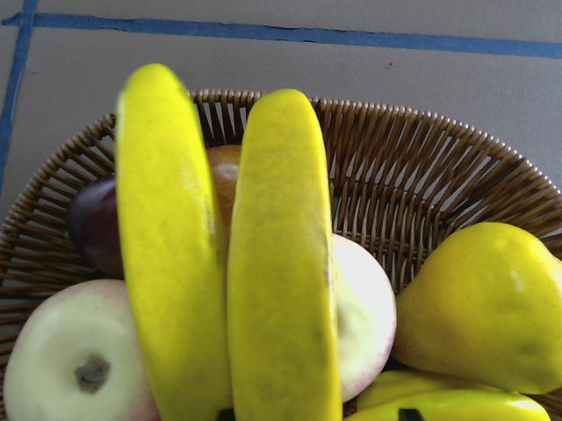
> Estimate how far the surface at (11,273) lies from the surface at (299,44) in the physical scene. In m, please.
0.215 m
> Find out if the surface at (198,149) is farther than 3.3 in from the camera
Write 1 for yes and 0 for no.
1
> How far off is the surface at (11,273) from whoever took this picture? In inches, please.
8.4 in
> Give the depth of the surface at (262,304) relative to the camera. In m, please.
0.135 m
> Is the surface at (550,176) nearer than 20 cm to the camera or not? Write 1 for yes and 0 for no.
0
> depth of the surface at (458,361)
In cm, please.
17.6 cm
